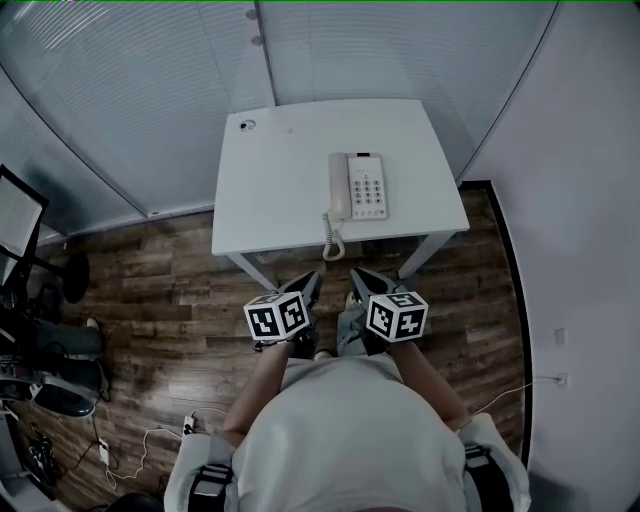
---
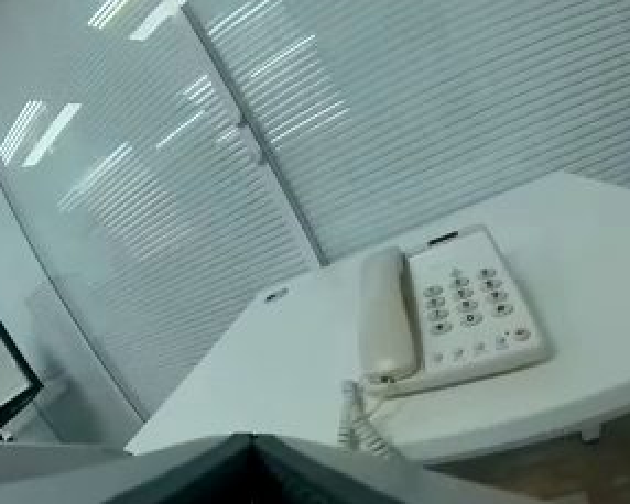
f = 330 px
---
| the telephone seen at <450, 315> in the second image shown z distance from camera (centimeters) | 33.5 |
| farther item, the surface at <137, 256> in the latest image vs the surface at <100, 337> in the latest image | surface at <100, 337> in the latest image |
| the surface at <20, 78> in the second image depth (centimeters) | 86.3 |
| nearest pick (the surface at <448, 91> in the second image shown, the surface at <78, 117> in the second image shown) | surface at <448, 91> in the second image shown |
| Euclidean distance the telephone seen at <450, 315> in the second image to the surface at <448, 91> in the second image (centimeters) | 58.7 |
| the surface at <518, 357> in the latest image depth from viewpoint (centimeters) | 26.7 |
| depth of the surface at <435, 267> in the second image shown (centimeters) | 40.0 |
